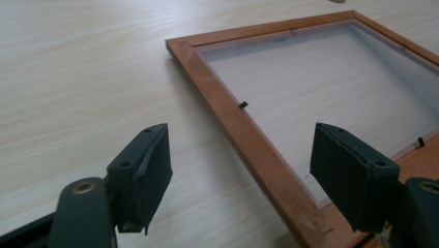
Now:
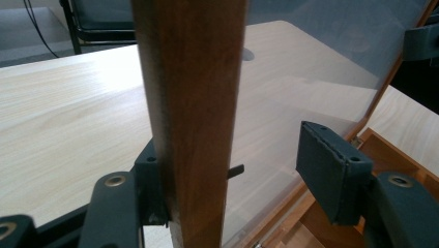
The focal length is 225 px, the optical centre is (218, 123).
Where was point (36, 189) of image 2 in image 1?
[119, 101]
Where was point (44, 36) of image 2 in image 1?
out of view
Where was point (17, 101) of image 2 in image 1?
[96, 10]
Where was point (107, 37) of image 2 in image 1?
out of view
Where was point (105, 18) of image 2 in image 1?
out of view
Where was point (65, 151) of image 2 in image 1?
[145, 68]
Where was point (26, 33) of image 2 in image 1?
out of view
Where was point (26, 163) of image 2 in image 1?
[107, 74]
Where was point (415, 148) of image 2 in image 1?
out of view
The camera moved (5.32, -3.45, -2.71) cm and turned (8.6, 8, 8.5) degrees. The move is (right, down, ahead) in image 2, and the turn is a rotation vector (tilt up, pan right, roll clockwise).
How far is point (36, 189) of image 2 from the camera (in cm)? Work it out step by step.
Match in image 1: (119, 101)
Lens distortion: small
Without the rotation = (119, 101) rotated by (-8.6, -8, -8.5) degrees = (79, 153)
Shift in x = 79 − 36 = 43 px
Pixels from centre = 79 − 218 = -139 px
Depth = (focal length × move right − pixels from centre × move ahead) / shift = (225 × 5.32 − (-139) × (-2.71)) / 43 = (1197 − 376.69) / 43 = 820.31 / 43 = 19.1 cm
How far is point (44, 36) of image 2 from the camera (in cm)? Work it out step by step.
Match in image 1: out of view, so can't triangulate
Depth ≈ 119.2 cm
